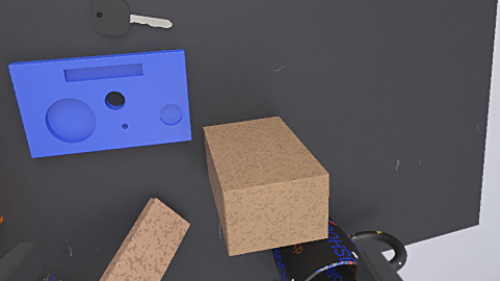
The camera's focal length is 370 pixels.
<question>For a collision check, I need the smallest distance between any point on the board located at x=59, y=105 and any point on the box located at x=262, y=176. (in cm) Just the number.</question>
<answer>1.1</answer>
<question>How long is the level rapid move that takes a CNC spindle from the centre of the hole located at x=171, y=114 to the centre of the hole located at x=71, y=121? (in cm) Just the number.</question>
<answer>7.4</answer>
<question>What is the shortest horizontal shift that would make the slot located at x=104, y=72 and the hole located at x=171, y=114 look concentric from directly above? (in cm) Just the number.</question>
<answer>5.8</answer>
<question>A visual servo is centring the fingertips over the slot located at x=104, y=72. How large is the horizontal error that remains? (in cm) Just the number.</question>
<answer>5.0</answer>
